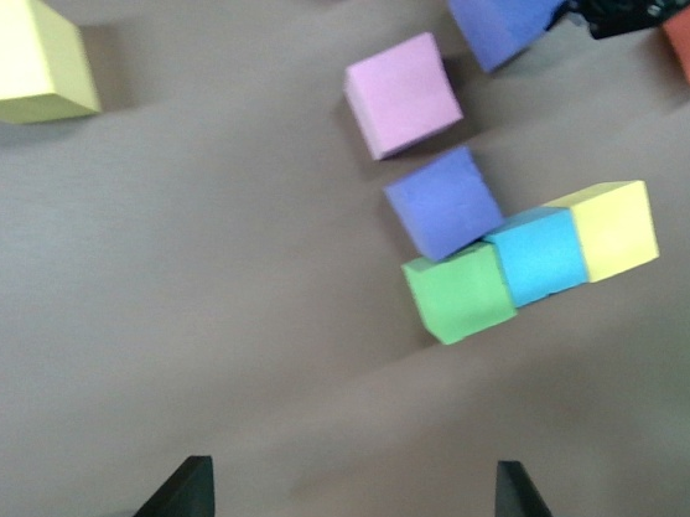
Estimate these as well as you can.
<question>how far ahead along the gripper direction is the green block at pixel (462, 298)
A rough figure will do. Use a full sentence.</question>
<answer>The axial distance from the jaws to the green block at pixel (462, 298) is 20 centimeters.</answer>
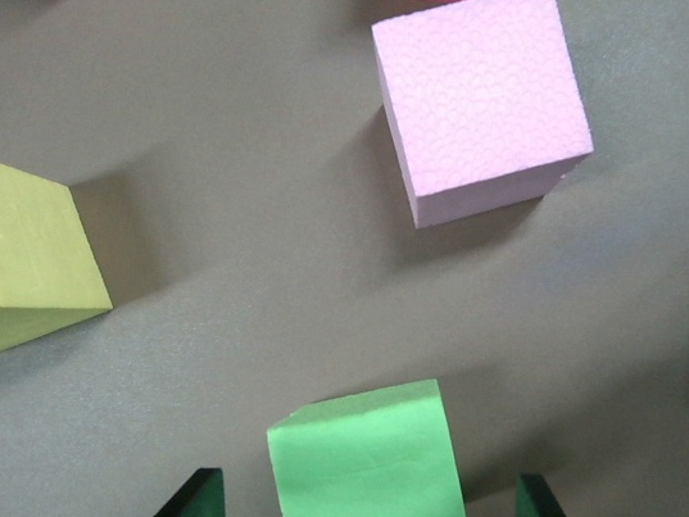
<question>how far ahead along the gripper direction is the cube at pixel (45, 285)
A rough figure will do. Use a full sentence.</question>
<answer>The axial distance from the jaws to the cube at pixel (45, 285) is 3 centimeters.</answer>
